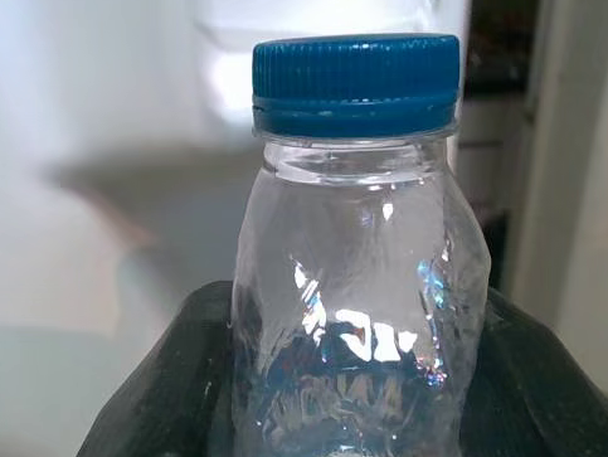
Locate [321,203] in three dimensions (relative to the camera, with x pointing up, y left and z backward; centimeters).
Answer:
(0.3, -0.2, -7.2)

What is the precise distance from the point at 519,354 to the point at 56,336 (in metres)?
0.156

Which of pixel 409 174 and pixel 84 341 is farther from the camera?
pixel 84 341

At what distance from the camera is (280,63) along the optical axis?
0.222ft

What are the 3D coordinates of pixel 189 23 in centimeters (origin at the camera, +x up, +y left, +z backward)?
(6.8, 3.8, -17.4)

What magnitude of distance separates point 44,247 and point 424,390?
138mm

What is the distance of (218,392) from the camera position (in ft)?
0.222

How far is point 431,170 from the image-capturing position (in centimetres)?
7.3

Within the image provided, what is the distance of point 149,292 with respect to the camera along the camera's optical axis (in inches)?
7.72

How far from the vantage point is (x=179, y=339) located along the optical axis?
7.4 centimetres

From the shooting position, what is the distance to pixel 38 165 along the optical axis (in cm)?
15.7

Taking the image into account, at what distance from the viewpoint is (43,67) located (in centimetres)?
15.1

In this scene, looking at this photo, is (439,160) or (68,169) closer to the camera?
(439,160)

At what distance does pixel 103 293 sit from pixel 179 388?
5.23 inches

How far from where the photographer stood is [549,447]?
57mm

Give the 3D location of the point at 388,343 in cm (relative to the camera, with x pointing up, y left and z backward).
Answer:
(-1.6, -1.2, -7.1)

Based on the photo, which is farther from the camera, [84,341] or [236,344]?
[84,341]

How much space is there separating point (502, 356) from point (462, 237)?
0.019m

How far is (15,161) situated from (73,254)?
36 mm

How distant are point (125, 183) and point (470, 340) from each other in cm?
13.5

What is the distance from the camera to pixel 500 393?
0.067m
